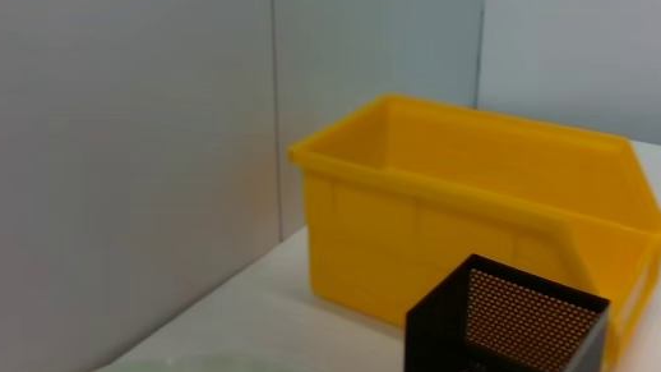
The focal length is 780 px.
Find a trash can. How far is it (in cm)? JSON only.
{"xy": [485, 210], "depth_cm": 45.1}
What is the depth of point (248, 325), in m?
0.541
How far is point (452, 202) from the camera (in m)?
0.462
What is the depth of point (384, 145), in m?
0.618
